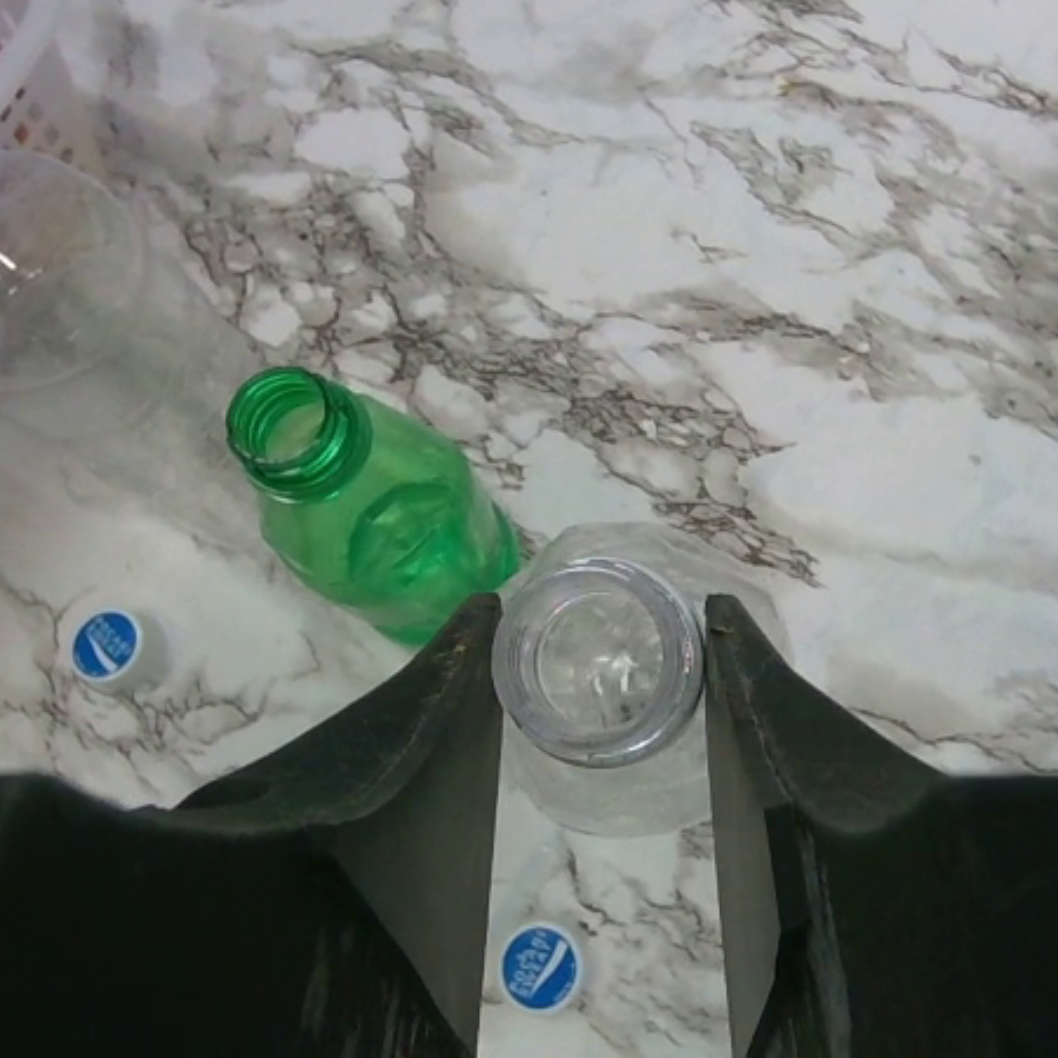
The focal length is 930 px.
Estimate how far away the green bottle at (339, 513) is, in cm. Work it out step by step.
True span ≈ 5.2 cm
Opposite edges: (288, 561), (432, 430)
Apparent span = √((432 − 288)² + (561 − 430)²) = 195 px
Distance from the camera = focal length × true span / apparent span = 930 × 5.2 / 195 = 24.8 cm
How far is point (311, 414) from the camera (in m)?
0.214
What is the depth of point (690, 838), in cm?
32.4
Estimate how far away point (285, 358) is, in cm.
39.5
